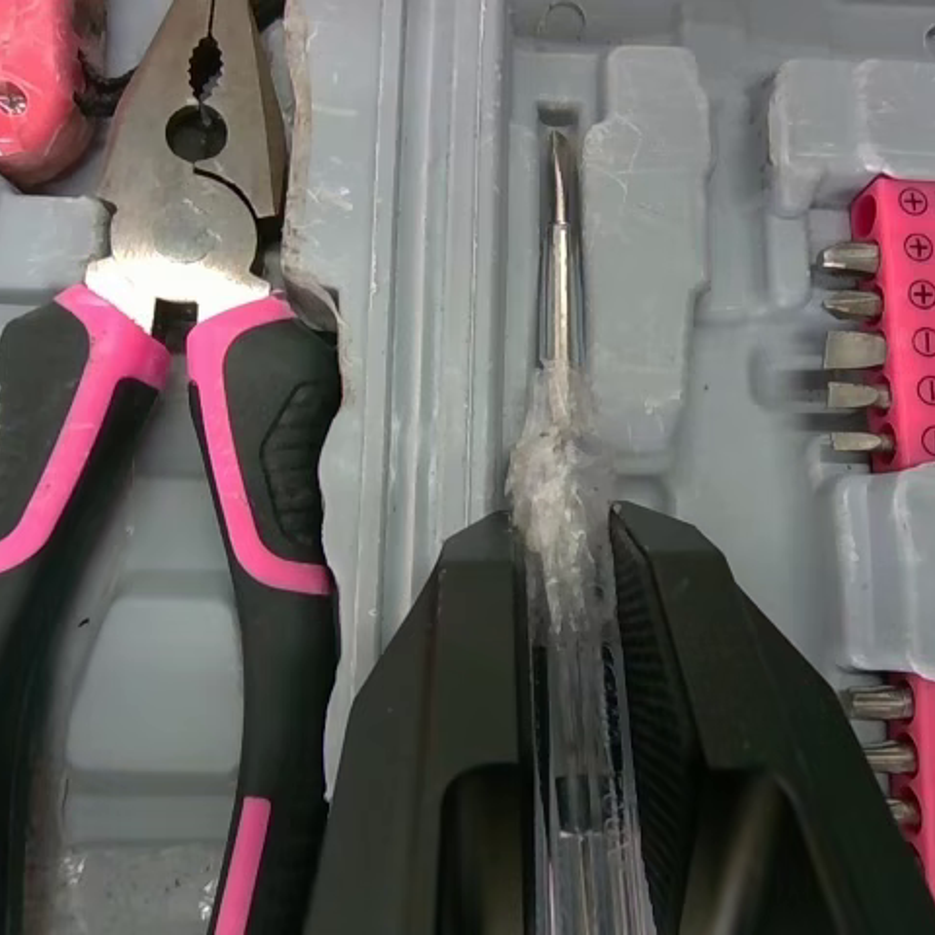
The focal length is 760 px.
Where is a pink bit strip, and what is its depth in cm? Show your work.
Pixel: (125, 351)
Opposite edges: (34, 553), (119, 313)
Span in the image = √((119 - 34)² + (553 - 313)²) = 255 px
True span ≈ 3.6 cm
Depth = focal length × true span / span in the image = 760 × 3.6 / 255 = 10.7 cm
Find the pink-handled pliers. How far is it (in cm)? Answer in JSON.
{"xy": [193, 164], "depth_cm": 11.8}
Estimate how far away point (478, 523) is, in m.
0.100
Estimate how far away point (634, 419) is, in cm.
11.1
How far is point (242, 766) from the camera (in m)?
0.102
